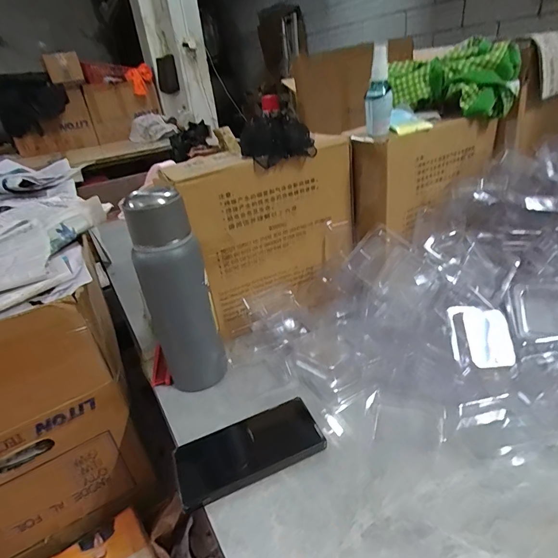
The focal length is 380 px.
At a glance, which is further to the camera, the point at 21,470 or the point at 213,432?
the point at 21,470

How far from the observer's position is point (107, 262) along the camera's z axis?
983mm

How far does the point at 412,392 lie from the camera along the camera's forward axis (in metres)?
0.479

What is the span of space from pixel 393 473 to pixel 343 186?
0.409 m

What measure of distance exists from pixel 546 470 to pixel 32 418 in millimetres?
640

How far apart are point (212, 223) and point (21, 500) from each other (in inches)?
20.44

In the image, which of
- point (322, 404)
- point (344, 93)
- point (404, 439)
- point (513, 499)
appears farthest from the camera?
point (344, 93)

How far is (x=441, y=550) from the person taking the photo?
1.077 feet

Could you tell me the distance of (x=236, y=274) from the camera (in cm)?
58.6

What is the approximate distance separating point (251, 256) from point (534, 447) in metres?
0.421

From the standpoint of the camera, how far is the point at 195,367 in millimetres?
540

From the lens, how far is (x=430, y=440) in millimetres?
423

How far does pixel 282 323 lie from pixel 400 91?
0.453 m

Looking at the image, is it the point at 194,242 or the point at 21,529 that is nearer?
the point at 194,242

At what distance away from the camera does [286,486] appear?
0.394 metres

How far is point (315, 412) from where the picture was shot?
1.536ft

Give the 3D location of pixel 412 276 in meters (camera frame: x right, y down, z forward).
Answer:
(0.209, -0.004, 0.588)

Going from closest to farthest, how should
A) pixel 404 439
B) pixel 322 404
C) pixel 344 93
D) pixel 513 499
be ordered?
pixel 513 499, pixel 404 439, pixel 322 404, pixel 344 93

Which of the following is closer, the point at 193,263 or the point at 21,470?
the point at 193,263

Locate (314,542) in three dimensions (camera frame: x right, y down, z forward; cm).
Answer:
(3.2, 24.2, 34.5)

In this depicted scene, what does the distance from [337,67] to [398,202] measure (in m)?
1.081

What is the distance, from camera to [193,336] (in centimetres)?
52.0

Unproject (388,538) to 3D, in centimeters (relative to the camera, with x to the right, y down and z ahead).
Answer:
(9.9, 23.4, 34.1)
